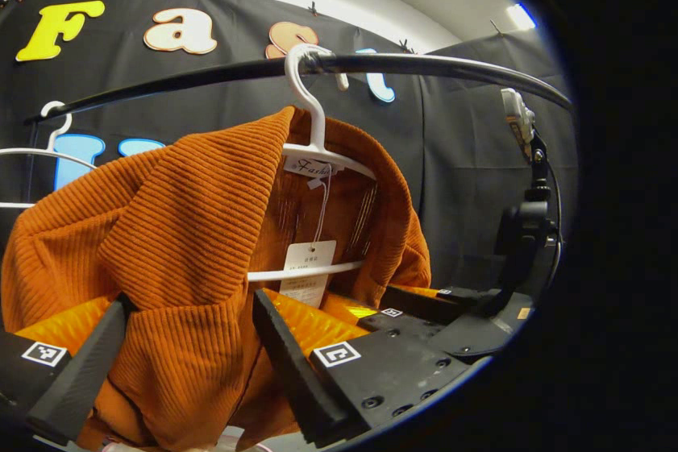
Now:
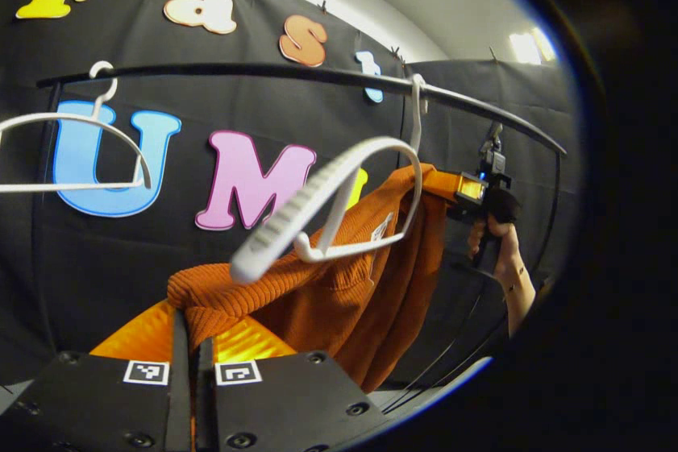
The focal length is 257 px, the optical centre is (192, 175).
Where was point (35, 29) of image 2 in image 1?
[33, 70]
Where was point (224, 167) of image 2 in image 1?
hidden
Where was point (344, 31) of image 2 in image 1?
[340, 31]
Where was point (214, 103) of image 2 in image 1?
[199, 124]
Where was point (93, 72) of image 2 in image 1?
[45, 112]
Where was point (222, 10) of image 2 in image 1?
[202, 30]
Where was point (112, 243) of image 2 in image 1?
hidden
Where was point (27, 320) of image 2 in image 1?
hidden
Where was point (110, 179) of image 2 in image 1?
hidden
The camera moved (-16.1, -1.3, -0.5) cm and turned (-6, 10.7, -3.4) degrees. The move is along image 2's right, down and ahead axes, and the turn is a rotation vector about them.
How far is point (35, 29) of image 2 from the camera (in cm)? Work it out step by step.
Match in image 1: (33, 70)
Lens distortion: too large to triangulate
Depth ≈ 52.2 cm
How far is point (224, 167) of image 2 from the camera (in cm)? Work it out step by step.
Match in image 1: hidden, so can't triangulate
Depth ≈ 67.6 cm
